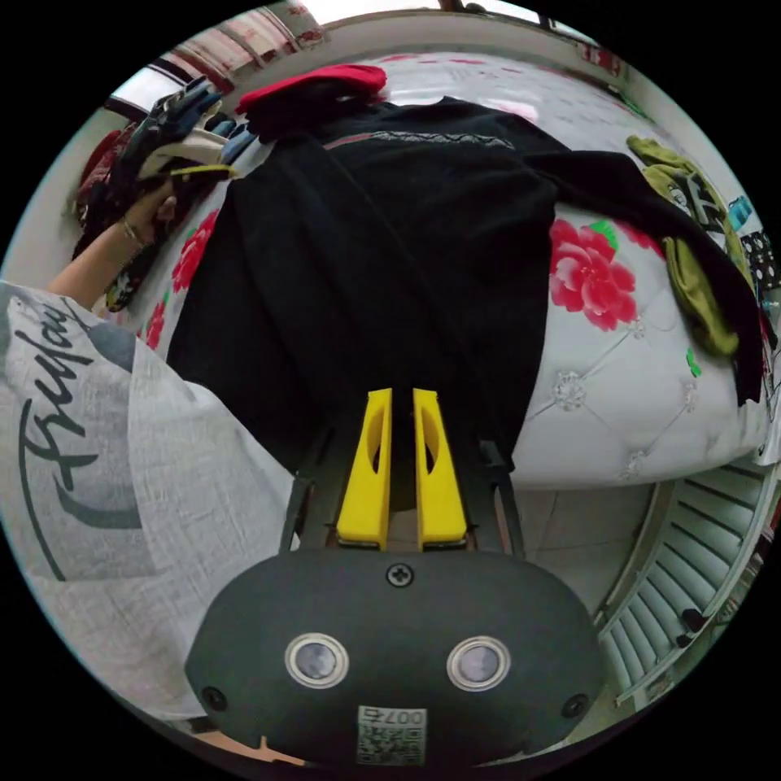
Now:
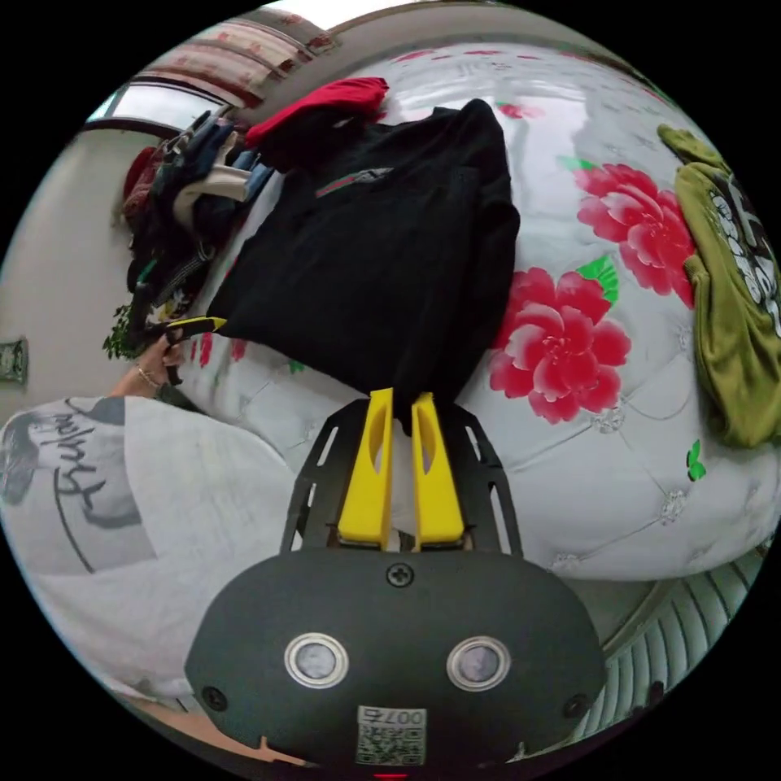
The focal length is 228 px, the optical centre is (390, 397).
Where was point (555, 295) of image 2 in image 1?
[579, 239]
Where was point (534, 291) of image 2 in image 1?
[565, 234]
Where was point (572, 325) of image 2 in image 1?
[596, 261]
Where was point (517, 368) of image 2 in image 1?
[568, 289]
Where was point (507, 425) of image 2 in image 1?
[574, 335]
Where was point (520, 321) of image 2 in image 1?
[561, 254]
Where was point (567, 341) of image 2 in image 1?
[596, 271]
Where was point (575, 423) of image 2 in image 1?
[617, 332]
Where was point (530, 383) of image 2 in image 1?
[581, 300]
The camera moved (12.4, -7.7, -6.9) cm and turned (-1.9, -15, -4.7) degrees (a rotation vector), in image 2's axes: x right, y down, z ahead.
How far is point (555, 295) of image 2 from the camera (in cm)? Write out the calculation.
Same point in image 1: (579, 239)
Lens distortion: too large to triangulate
Estimated depth ≈ 17.4 cm
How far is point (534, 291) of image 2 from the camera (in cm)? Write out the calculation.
Same point in image 1: (565, 234)
Lens distortion: too large to triangulate
Estimated depth ≈ 18.4 cm
